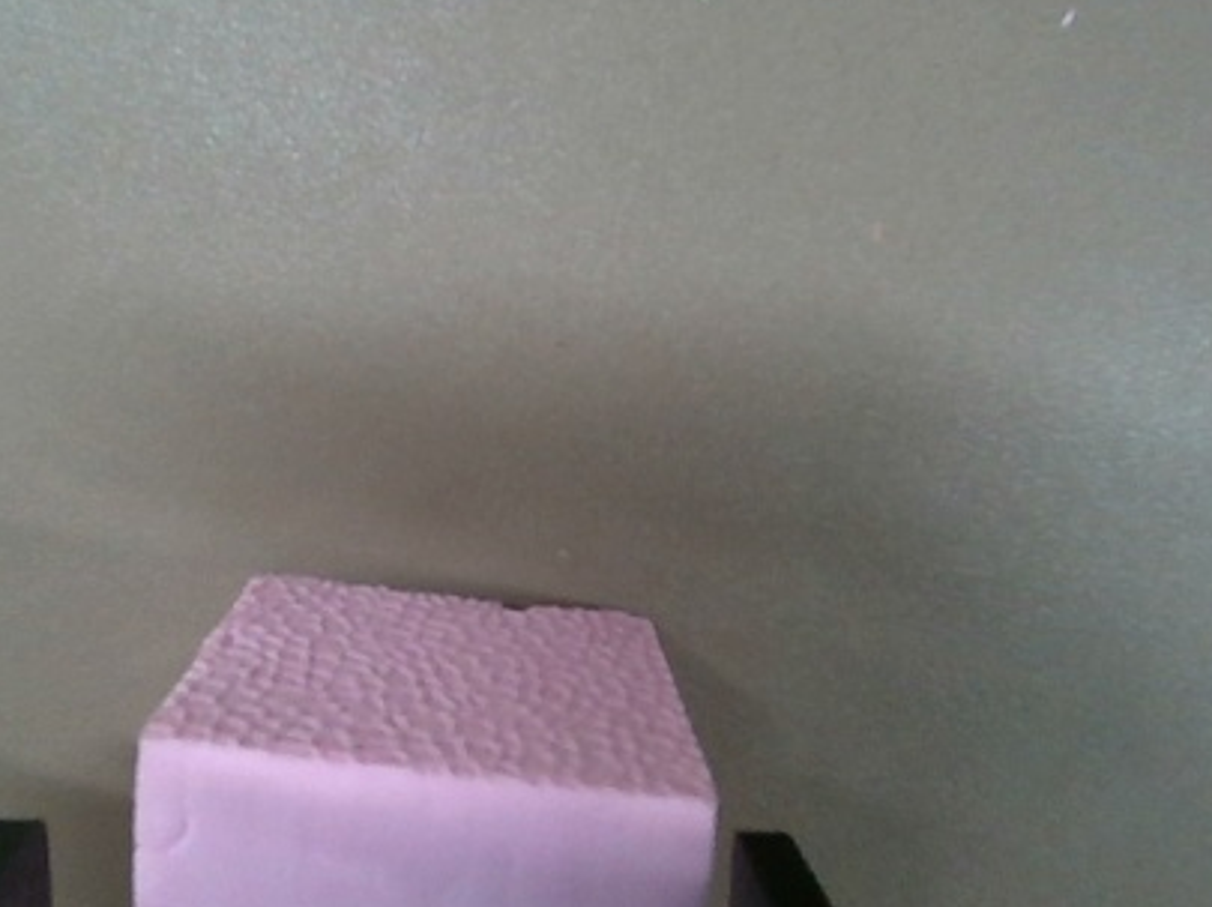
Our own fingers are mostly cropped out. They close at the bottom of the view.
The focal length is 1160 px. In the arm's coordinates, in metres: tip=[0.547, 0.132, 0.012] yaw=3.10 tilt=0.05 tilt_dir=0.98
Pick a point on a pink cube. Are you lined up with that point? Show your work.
Pink cube: pixel (429, 893)
Spot straight below the gripper: (391, 891)
Error right in the picture ≈ 0.008 m
Error up in the picture ≈ 0.020 m
Picture right, in the arm's axes = (cos(yaw), sin(yaw)) = (cos(3.10), sin(3.10)) = (-0.999, 0.042)
Picture up, in the arm's axes = (-sin(yaw), cos(yaw)) = (-0.042, -0.999)
Move = error right × picture right + error up × picture up = 0.008 × (-0.999, 0.042) + 0.020 × (-0.042, -0.999) = (-0.009, -0.020) m
Goal = tip + move = (0.547, 0.132) + (-0.009, -0.020) = (0.538, 0.112) m
Distance to move = √((-0.009)² + (-0.020)²) = 0.022 m
Lined up (within 0.02 m)? 0.022 ≥ 0.02, so no
